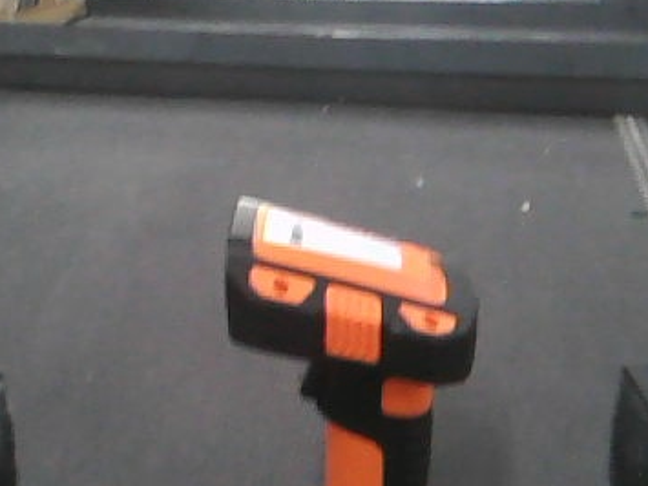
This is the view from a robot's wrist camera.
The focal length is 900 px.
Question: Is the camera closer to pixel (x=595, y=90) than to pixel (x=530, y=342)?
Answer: no

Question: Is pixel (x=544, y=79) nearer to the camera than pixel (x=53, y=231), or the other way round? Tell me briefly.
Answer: The nearer one is pixel (x=53, y=231).

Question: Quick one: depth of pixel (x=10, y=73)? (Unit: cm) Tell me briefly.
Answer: It's roughly 99.2cm from the lens.

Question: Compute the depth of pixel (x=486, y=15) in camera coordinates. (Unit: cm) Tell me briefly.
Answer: The depth is 112.6cm.

